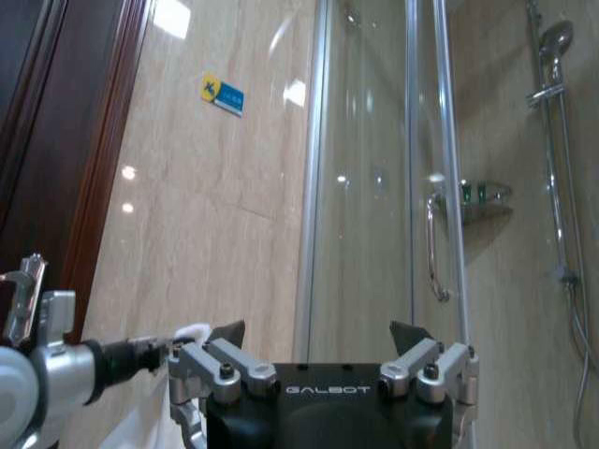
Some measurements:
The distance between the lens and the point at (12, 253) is 652 millimeters.
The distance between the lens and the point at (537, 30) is 1246 millimeters.
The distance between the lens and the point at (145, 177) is 727 millimeters.
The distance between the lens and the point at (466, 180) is 1362 millimeters.
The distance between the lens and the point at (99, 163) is 668 millimeters.
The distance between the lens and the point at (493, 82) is 1372 millimeters.
